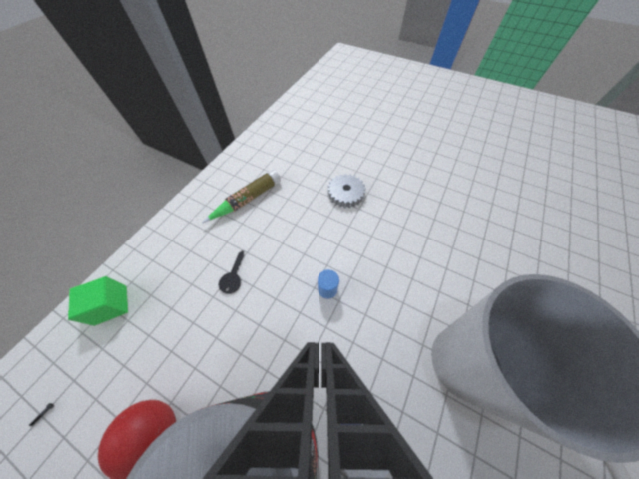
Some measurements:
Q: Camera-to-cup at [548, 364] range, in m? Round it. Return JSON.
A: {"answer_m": 0.16}
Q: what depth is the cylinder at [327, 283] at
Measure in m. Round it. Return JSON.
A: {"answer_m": 0.21}
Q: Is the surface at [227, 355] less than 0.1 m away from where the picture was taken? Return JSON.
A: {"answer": false}
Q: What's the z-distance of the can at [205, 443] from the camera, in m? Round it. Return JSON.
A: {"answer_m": 0.09}
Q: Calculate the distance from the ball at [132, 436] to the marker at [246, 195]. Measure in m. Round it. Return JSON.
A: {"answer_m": 0.22}
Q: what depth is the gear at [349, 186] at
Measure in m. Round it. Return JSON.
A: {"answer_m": 0.29}
